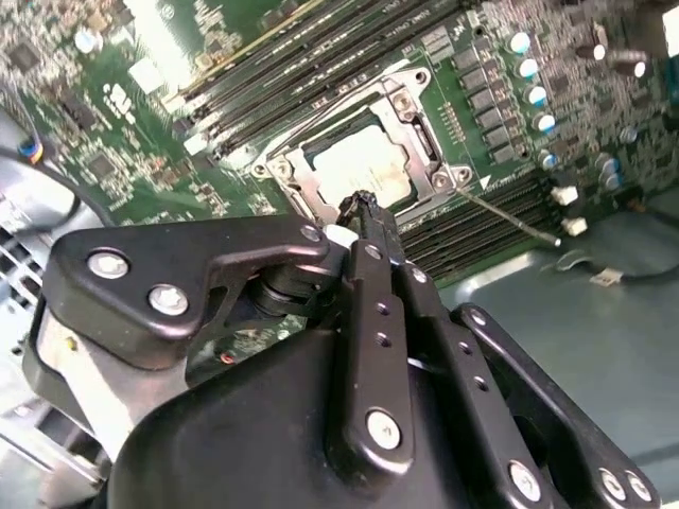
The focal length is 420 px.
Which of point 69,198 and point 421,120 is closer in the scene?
point 421,120

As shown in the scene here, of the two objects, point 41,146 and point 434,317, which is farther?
point 41,146

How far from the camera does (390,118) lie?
0.676 feet

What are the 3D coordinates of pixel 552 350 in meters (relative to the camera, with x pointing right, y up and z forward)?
(0.100, -0.046, 0.194)

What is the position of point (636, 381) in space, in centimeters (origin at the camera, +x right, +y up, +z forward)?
(11.8, -5.1, 16.4)

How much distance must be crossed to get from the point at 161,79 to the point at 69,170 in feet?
0.25

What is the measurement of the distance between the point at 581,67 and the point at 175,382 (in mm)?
223

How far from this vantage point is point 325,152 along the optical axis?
0.705ft

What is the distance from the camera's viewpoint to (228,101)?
207 mm

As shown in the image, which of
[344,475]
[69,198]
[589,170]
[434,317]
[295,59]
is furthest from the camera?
[69,198]

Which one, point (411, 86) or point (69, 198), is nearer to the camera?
point (411, 86)

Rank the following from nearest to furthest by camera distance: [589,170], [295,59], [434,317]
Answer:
[434,317]
[295,59]
[589,170]

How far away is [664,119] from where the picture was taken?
0.21 metres

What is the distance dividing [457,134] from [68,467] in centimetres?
27.7

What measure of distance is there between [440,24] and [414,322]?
5.94 inches

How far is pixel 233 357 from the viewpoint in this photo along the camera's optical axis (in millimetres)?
294

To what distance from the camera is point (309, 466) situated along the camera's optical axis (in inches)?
2.46

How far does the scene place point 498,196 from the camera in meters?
0.23

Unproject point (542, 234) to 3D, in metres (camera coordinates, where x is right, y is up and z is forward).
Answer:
(0.118, 0.009, 0.241)

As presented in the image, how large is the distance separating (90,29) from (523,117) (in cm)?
21.4

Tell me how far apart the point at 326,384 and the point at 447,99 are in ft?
0.57

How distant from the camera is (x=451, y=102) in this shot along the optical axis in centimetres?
20.9

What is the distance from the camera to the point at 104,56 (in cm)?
20.1
